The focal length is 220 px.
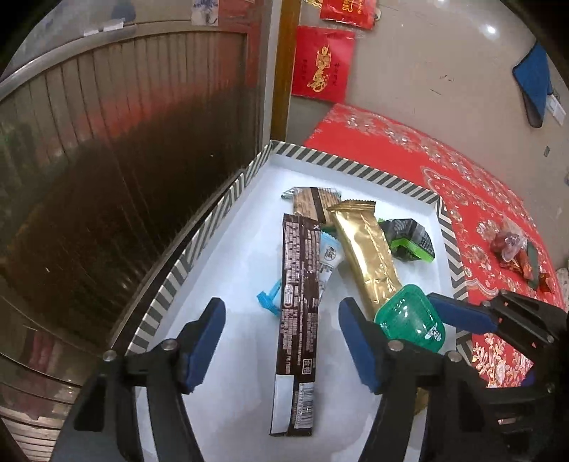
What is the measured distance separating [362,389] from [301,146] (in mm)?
243

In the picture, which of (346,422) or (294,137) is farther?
(294,137)

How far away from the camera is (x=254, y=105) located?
0.54 metres

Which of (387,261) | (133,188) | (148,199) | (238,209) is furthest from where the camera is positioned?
(148,199)

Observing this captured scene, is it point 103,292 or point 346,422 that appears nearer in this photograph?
point 346,422

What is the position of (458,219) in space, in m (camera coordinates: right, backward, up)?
(0.276, -0.255, 0.040)

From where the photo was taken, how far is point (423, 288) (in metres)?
0.17

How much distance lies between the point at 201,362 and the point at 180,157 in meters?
0.39

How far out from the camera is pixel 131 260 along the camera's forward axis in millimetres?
315

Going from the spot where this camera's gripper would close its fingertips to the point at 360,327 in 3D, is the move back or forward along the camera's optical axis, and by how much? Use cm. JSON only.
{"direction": "back", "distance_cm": 4.4}

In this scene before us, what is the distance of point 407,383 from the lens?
52 millimetres

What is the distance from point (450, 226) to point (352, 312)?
179mm

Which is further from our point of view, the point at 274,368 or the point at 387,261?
the point at 387,261

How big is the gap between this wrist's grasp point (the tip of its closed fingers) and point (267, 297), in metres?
0.01

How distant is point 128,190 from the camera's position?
266 millimetres

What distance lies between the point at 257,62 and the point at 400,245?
58.1 cm

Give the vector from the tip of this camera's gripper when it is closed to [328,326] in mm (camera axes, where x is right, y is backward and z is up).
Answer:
(35, -16, -24)

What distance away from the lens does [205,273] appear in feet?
0.54

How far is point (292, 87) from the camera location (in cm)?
57.7

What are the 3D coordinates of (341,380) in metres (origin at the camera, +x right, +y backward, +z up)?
(0.041, -0.123, -0.091)

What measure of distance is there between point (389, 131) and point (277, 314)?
52.9 cm

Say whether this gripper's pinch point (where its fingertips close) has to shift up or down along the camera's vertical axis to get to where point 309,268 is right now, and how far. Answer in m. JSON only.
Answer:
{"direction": "up", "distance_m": 0.020}

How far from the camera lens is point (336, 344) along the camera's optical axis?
0.455 feet

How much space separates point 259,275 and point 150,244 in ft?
0.98

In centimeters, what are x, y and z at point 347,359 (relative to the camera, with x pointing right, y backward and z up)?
(4.6, -13.2, -8.0)

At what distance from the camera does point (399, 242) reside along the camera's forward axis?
17.3 cm

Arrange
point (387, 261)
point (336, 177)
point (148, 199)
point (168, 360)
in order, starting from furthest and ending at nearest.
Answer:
1. point (148, 199)
2. point (336, 177)
3. point (387, 261)
4. point (168, 360)
